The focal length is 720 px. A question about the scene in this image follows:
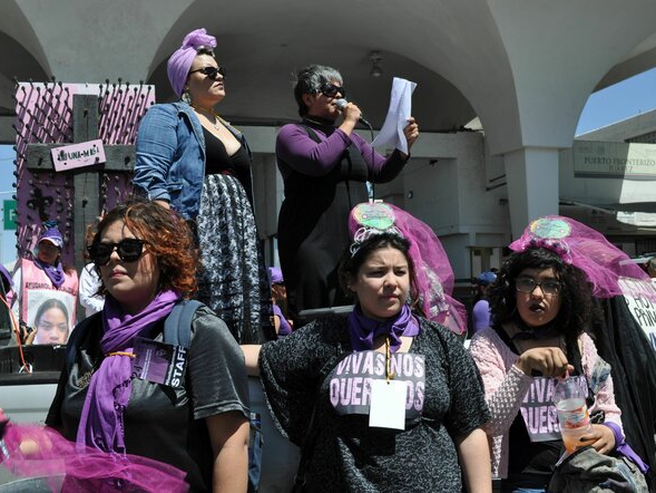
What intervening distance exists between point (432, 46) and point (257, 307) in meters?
14.4

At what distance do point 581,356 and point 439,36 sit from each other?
13.9 metres

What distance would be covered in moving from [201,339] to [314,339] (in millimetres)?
514

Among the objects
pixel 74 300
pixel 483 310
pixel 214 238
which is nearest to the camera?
pixel 214 238

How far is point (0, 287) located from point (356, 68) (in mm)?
16028

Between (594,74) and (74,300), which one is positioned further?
(594,74)

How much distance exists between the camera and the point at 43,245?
6.67m

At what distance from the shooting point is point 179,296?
221 centimetres

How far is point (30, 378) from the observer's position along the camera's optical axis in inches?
127

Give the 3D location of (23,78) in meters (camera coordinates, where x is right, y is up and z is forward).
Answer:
(-8.19, 4.51, 19.63)

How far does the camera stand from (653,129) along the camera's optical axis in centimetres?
2610

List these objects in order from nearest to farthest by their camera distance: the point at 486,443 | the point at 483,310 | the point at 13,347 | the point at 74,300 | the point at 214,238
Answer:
1. the point at 486,443
2. the point at 214,238
3. the point at 13,347
4. the point at 74,300
5. the point at 483,310

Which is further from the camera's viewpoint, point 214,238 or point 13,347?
point 13,347

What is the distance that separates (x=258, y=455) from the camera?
2265 mm

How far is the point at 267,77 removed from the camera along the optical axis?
20463 mm

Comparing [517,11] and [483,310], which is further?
[517,11]

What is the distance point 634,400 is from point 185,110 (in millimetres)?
2321

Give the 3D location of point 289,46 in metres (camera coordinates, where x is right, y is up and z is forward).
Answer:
(-0.97, 4.97, 18.03)

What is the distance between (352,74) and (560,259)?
17.9 m

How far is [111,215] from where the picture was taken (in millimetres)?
2214

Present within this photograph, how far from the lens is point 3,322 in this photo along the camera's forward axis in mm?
4957

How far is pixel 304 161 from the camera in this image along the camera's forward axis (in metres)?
3.18

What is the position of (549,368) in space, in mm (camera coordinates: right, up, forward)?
(795, -438, 2589)
